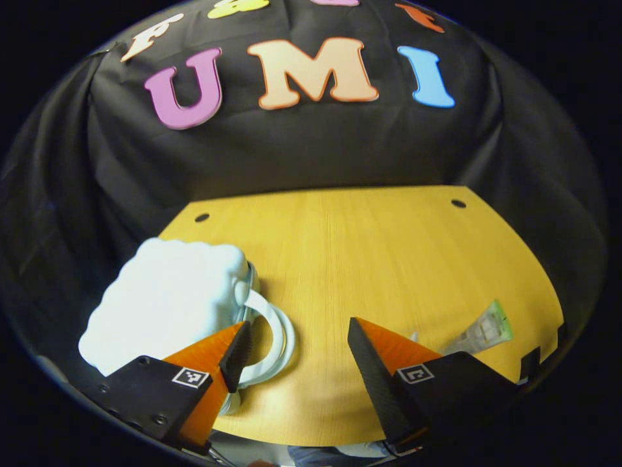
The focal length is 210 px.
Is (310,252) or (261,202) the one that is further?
(261,202)

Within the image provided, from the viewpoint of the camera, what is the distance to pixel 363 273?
1.299ft

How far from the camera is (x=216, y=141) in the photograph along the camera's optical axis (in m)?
0.560

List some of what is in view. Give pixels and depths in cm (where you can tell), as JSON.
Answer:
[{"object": "table", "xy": [375, 259], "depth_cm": 42.4}, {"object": "white suitcase", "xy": [168, 301]}]

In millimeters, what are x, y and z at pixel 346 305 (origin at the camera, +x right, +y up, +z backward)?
(63, -142, -340)

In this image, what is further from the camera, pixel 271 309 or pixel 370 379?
pixel 271 309

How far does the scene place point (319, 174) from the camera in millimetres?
667

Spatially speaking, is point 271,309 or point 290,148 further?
point 290,148

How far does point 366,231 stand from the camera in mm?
503

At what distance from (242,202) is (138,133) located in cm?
54.2

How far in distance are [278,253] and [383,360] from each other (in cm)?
40.1

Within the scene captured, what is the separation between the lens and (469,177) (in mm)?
619

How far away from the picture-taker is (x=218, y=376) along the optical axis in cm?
6.9

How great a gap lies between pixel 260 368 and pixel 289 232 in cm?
37.7

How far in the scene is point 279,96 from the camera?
1.534 feet

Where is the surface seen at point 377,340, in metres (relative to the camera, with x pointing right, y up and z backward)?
(0.042, -0.074, -0.107)

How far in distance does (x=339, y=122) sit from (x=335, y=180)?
0.747 ft

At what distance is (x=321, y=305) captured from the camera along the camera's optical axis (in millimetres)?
345
